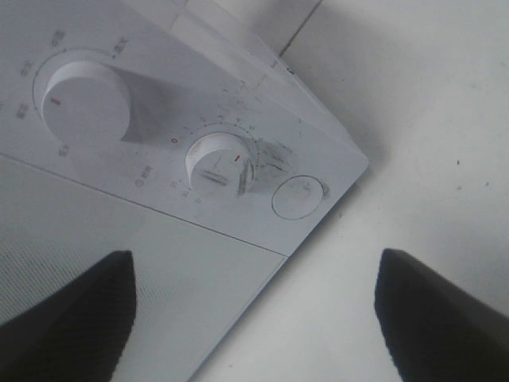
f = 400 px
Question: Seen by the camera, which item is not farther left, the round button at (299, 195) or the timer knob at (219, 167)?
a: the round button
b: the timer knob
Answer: a

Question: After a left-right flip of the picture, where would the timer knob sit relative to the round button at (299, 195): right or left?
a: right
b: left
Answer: a

